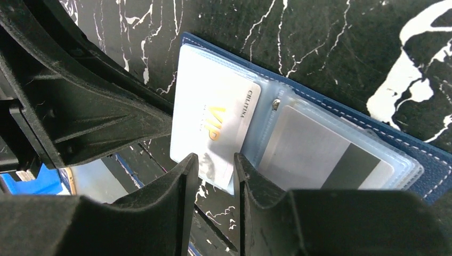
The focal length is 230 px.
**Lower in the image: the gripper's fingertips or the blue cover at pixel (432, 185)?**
the blue cover at pixel (432, 185)

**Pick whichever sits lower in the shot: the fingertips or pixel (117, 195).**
pixel (117, 195)

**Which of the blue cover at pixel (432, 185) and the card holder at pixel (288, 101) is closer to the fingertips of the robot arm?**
card holder

